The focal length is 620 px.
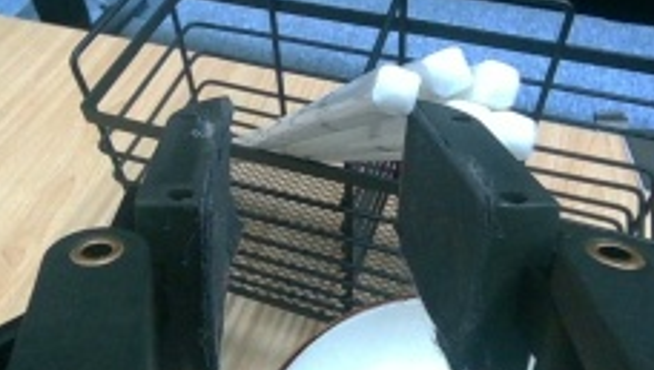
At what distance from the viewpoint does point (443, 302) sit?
0.299 feet

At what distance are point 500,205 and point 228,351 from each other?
0.791 feet

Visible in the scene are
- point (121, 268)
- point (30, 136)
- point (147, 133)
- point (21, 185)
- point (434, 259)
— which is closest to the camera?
point (121, 268)

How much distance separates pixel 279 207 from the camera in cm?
33.4

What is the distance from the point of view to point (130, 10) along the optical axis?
4.808 ft

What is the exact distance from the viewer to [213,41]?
1230 mm

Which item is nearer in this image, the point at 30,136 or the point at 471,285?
the point at 471,285

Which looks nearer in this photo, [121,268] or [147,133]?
[121,268]

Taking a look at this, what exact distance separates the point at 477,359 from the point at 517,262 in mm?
15

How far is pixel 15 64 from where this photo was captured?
0.429m

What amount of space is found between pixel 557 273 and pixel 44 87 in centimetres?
41.1

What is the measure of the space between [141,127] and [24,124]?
22.9 cm

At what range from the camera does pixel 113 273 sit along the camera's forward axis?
2.58 inches

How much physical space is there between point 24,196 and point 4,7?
4.553 ft

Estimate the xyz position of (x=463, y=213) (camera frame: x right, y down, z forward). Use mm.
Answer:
(17, 4, 84)

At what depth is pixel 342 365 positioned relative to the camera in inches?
7.65

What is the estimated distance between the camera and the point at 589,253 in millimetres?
75

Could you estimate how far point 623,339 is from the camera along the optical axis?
0.062 metres

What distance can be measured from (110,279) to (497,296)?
4.7 centimetres

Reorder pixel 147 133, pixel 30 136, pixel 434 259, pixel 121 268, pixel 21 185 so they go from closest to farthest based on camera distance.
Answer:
pixel 121 268 < pixel 434 259 < pixel 147 133 < pixel 21 185 < pixel 30 136

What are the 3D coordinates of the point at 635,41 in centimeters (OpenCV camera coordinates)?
(65.1, -30.9, 137.4)

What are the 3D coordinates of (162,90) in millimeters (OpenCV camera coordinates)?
(-112, -64, 408)

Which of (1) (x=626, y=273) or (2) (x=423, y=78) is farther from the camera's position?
(2) (x=423, y=78)
